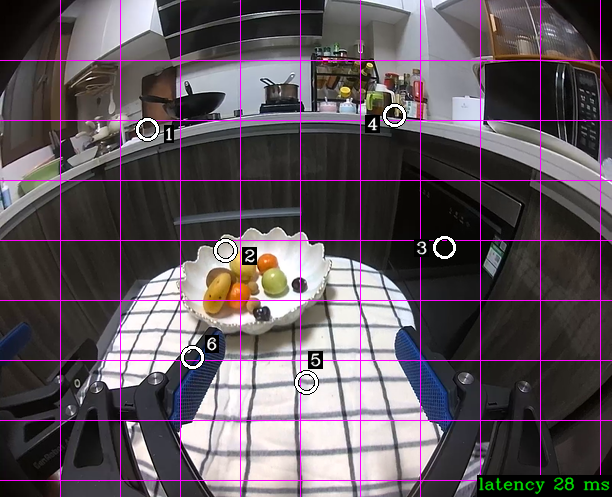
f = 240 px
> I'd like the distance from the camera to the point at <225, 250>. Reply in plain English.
Measured from the camera, the point at <225, 250> is 0.511 m away.
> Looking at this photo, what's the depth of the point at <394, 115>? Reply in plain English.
The image puts the point at <394, 115> at a depth of 0.951 m.
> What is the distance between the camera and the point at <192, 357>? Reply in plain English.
The distance from the camera to the point at <192, 357> is 0.082 m.
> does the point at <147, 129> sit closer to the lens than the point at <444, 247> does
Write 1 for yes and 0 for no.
0
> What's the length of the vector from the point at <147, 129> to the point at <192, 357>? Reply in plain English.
The point at <147, 129> and the point at <192, 357> are 1.699 m apart.
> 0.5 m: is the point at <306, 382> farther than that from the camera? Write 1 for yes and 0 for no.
0
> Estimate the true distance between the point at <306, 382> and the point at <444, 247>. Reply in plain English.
A straight line from the point at <306, 382> to the point at <444, 247> would be 0.547 m long.
